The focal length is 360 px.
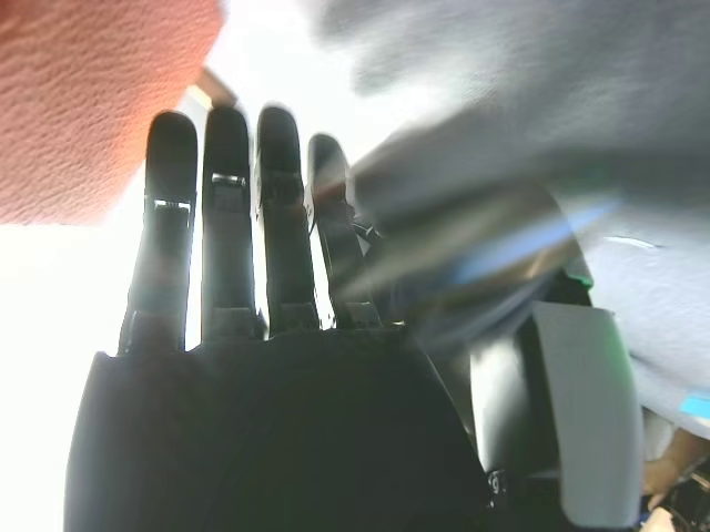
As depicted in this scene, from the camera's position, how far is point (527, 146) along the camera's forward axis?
10.8cm

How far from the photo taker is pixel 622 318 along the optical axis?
0.659ft

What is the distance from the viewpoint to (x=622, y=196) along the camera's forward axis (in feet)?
0.34

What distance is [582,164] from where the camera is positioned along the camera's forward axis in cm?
10.1

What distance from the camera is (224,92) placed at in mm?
223

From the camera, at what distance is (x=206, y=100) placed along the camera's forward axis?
226 millimetres

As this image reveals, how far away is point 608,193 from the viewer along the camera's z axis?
0.11 m

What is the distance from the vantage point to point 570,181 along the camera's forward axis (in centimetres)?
11.2
